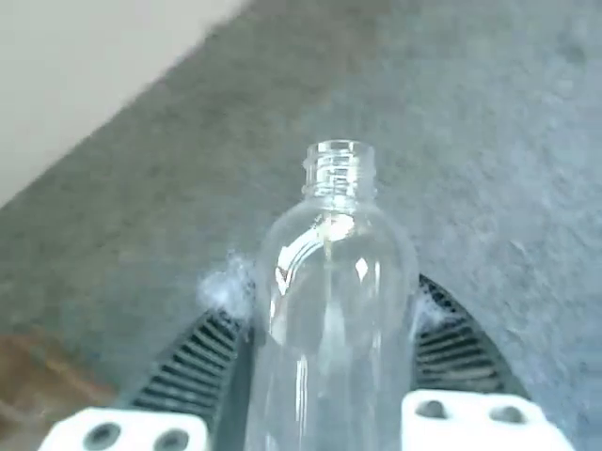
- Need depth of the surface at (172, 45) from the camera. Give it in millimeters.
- It's roughly 341 mm from the lens.
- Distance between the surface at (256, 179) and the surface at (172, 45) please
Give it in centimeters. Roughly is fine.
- It comes to 13 cm.
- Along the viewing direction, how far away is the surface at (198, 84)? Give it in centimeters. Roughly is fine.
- The surface at (198, 84) sits about 34 cm away.
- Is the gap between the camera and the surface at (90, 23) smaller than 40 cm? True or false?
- True.
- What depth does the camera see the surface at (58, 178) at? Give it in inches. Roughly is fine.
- Roughly 14 in.
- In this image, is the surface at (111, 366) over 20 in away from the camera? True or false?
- False.
